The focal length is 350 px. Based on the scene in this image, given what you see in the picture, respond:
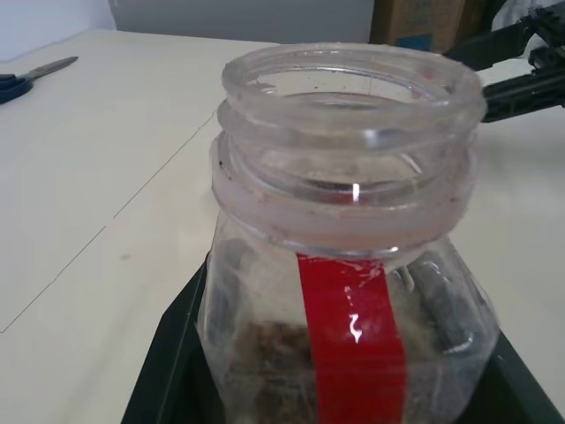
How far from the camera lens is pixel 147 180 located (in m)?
0.290

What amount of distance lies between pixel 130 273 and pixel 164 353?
0.173m

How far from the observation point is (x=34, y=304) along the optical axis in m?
0.200

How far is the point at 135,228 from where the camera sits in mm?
249

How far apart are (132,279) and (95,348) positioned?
0.046 m

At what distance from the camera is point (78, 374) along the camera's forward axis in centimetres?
16.9

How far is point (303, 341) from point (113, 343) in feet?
0.480

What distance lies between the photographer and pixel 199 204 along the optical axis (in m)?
0.261

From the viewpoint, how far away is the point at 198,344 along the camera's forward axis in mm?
66

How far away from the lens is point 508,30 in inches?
8.29

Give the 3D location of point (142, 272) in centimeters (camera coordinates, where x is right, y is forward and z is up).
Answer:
(-8.8, 21.8, -3.6)

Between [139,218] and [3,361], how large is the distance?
115mm

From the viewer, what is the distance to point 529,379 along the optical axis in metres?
0.063

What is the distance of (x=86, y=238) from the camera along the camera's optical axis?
0.790ft

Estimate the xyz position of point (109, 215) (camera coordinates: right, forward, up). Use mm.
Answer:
(-130, 258, -1)

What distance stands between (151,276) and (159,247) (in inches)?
0.96

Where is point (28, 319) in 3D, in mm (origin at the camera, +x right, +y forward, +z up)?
(-143, 193, -59)

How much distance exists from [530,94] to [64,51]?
64.5 centimetres
